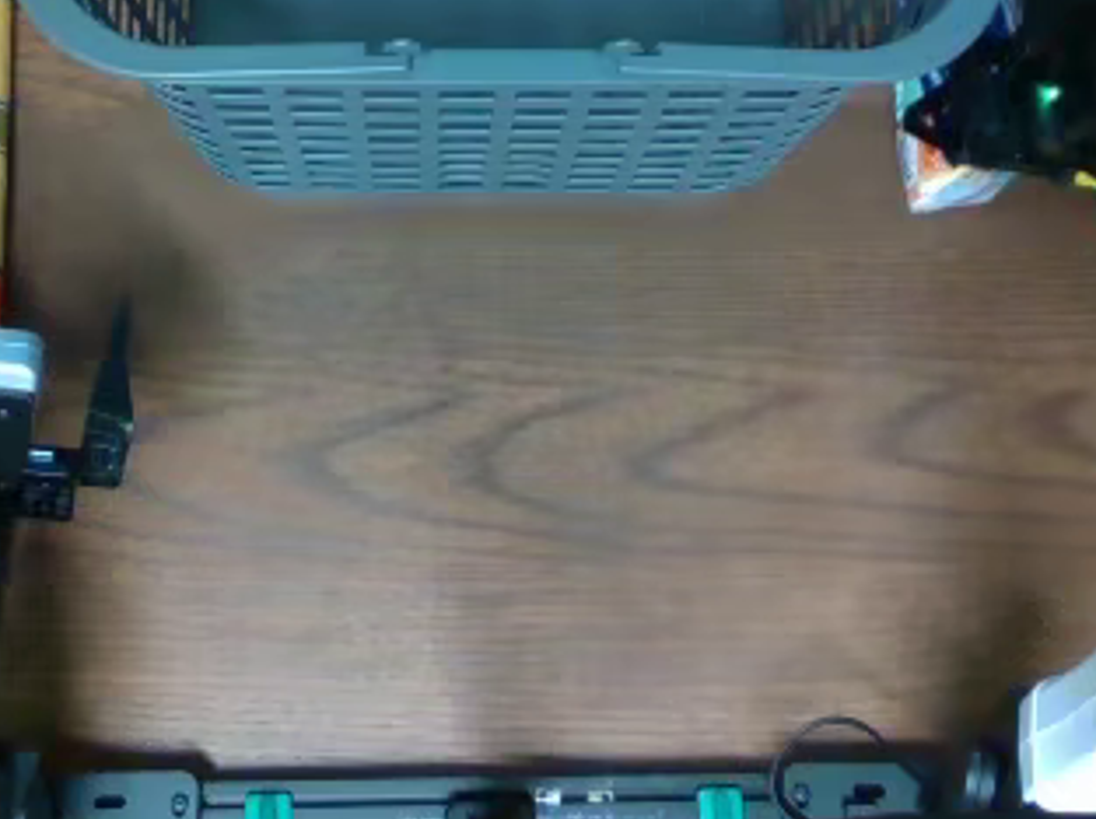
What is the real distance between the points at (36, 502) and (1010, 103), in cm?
53.2
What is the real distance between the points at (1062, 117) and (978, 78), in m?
0.053
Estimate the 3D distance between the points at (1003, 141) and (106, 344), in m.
0.472
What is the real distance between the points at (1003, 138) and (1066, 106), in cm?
4.7
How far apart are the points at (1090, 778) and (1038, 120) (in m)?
0.332
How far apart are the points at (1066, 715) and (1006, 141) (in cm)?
30.8
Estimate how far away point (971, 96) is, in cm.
83.9
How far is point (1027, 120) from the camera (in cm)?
83.0
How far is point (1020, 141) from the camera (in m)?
0.845
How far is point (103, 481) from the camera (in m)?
0.756
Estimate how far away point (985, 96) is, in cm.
84.0
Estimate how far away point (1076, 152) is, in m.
0.814
